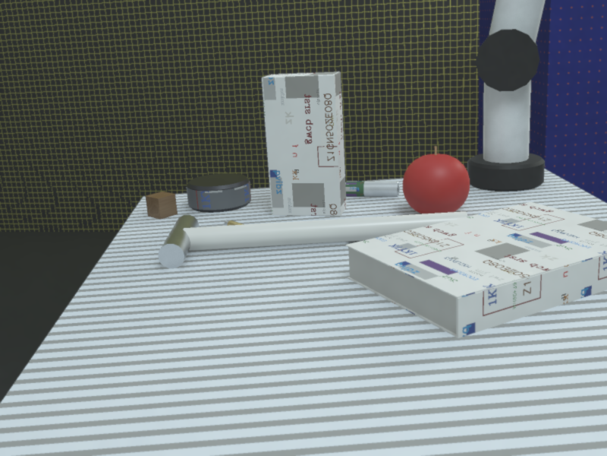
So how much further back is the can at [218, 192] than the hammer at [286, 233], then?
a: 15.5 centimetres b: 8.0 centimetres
a: 15.5 centimetres
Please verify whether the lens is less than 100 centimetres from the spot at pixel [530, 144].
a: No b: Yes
a: No
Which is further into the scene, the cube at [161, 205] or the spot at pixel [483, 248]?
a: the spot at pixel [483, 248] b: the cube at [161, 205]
b: the cube at [161, 205]
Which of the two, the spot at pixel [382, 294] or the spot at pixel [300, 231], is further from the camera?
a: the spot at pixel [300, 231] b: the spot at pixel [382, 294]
a: the spot at pixel [300, 231]
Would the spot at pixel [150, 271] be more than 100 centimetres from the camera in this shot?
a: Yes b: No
b: No
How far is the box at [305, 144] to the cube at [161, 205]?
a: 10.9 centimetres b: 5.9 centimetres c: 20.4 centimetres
c: 20.4 centimetres
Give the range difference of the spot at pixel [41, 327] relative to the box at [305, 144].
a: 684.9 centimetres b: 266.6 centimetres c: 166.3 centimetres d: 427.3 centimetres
c: 166.3 centimetres
